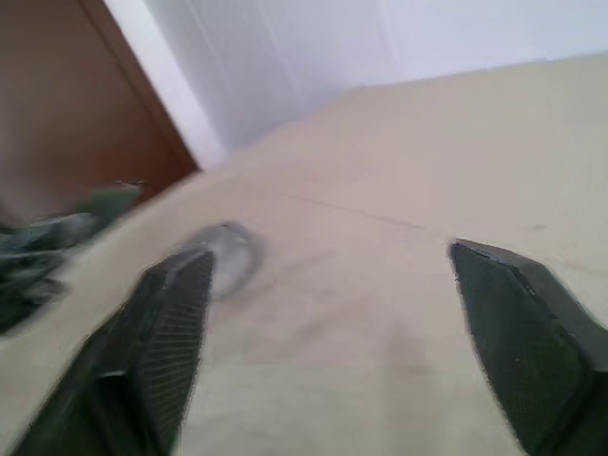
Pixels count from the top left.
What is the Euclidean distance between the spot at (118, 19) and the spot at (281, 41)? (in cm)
48.1 centimeters
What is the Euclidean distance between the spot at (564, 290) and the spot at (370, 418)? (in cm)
12.3 centimeters
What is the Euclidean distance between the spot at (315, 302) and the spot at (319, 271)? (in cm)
3.3 centimeters
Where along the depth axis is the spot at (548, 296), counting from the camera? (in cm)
Looks like 6.6 centimeters.
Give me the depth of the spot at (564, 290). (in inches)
About 2.7 inches from the camera.
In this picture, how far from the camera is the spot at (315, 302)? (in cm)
That's 26.2 centimeters.
